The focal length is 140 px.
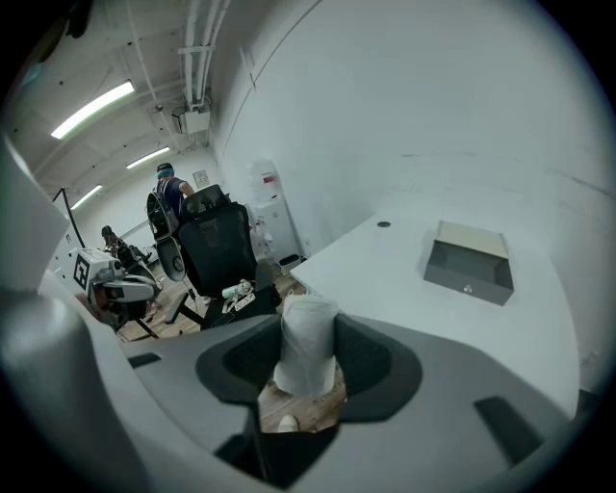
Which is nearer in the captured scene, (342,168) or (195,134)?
(342,168)

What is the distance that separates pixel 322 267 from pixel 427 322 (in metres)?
0.340

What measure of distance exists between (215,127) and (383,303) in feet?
13.305

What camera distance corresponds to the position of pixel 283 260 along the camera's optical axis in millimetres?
1650

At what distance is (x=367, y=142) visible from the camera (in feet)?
1.987

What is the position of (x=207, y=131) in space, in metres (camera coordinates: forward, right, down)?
(2.576, -2.470, -2.787)

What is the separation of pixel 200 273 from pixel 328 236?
100.2 cm

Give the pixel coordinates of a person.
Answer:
(169, 188)

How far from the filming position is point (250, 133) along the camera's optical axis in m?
1.401

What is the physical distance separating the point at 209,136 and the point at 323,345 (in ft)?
15.640

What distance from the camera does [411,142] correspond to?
17.84 inches

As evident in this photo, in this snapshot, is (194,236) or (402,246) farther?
(194,236)

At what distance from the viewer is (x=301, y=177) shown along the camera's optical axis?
112.7cm

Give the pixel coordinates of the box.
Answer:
(469, 268)

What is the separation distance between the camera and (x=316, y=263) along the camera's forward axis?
52.3 centimetres

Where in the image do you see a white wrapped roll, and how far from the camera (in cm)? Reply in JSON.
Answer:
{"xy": [306, 348], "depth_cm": 9.3}

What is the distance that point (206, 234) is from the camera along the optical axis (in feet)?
2.661

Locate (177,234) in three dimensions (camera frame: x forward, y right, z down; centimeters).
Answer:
(76.2, -85.8, -7.2)

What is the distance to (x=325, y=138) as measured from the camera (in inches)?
30.34
